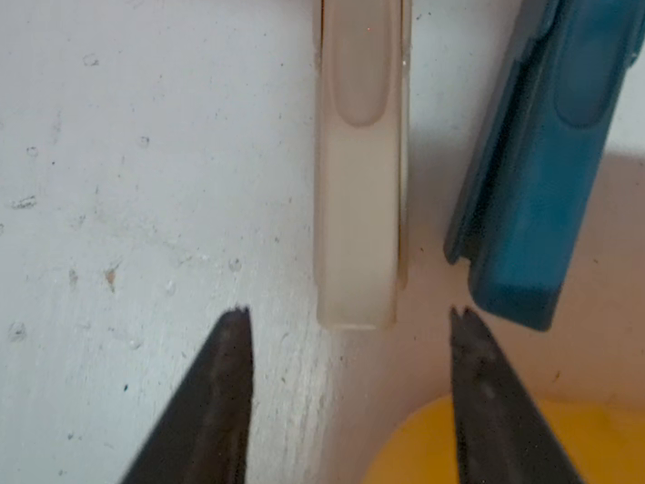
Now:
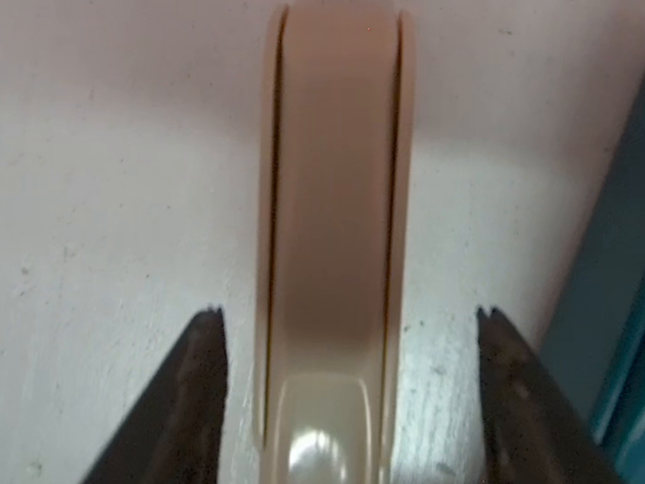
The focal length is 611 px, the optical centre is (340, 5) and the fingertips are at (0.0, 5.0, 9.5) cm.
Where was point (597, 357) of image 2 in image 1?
out of view
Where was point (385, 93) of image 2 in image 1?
out of view
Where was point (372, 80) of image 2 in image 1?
out of view
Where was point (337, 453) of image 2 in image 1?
[371, 29]
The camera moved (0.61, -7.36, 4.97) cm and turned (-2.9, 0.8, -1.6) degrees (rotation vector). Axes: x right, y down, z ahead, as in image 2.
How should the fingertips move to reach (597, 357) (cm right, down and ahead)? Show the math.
Same point in image 1: out of view, so can't triangulate
Depth by eye ≈ 11.2 cm
Right of the camera ≈ 4.7 cm
Down from the camera ≈ 6.0 cm
Offset = (right, down, depth) - fingertips = (4.7, 6.0, 11.2) - (0.0, 5.0, 9.5) = (4.7, 1.0, 1.7) cm
Between the fingers? maybe
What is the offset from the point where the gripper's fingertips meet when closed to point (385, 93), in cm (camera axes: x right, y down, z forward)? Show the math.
Same point in image 1: out of view, so can't triangulate
Depth by eye ≈ 10.6 cm
Right of the camera = (x - centre x) × depth / focal length = (385 - 340) × 10.6 / 611 = 0.8 cm
Down from the camera = (y - centre y) × depth / focal length = (93 - 5) × 10.6 / 611 = 1.5 cm
Offset = (right, down, depth) - fingertips = (0.8, 1.5, 10.6) - (0.0, 5.0, 9.5) = (0.8, -3.5, 1.1) cm
Between the fingers? no
